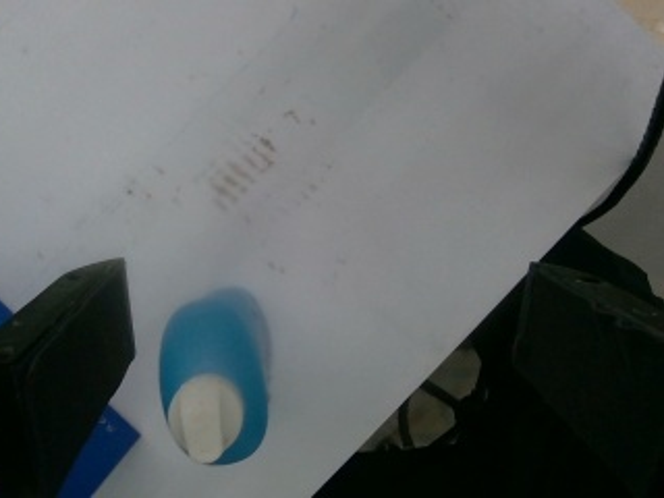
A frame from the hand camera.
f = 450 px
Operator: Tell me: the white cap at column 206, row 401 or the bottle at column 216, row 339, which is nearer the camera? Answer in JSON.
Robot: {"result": "white cap"}
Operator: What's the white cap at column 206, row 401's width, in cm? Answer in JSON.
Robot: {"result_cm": 3.2}
